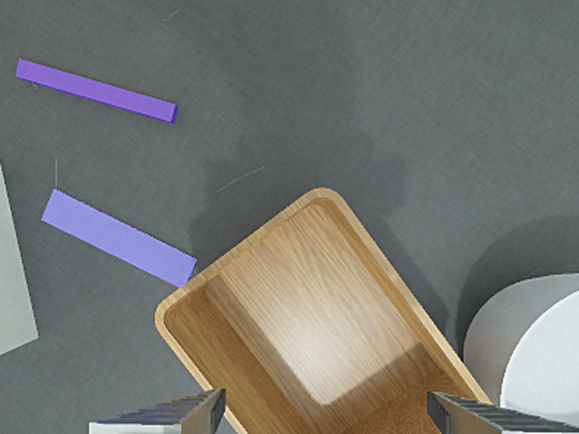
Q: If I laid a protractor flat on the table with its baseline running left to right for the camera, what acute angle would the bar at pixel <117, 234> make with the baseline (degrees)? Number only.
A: 26
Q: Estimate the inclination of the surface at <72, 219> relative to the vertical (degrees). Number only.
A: 90
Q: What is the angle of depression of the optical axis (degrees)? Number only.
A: 88
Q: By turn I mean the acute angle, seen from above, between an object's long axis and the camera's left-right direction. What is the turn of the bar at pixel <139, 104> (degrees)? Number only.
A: 16
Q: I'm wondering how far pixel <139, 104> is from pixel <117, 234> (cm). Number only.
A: 10.3
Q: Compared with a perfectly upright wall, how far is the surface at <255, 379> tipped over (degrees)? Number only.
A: 0
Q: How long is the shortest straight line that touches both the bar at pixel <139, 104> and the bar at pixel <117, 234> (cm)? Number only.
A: 7.6
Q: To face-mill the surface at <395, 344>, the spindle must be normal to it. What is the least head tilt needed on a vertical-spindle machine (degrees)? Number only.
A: 0
